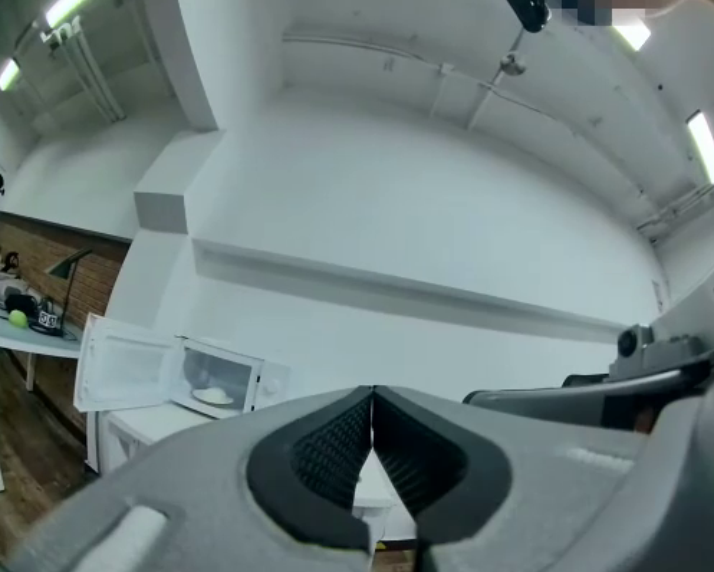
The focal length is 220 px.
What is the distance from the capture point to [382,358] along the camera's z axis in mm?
1060

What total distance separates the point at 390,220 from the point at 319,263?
0.446m

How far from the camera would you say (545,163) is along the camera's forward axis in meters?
1.606

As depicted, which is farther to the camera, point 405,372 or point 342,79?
point 342,79

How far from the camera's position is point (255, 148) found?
1.243 m

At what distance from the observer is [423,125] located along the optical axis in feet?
4.895

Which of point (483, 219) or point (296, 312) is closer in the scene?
point (296, 312)

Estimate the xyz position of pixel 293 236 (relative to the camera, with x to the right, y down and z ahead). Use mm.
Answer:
(-318, -246, 1057)

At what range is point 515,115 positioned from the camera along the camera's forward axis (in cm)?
132.7

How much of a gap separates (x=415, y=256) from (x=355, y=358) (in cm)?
60.3

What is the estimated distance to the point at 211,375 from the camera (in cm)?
82.3

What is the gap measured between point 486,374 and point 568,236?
1.399 m

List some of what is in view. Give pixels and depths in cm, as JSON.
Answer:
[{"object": "plate", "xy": [214, 394], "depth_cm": 68.9}]

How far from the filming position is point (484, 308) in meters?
1.189

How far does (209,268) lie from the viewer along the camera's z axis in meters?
1.134

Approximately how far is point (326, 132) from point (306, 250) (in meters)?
0.960

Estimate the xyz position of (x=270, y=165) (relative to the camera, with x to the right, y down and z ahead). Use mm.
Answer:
(-542, -733, 1202)

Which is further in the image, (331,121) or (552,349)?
(331,121)
